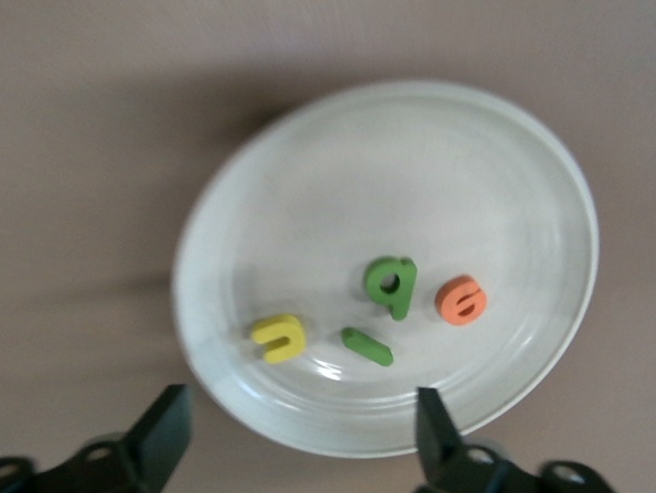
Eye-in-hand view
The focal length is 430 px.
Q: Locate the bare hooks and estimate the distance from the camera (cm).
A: not visible
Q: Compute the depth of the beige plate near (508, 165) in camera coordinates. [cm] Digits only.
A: 19.5
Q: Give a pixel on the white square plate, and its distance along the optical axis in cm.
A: not in frame
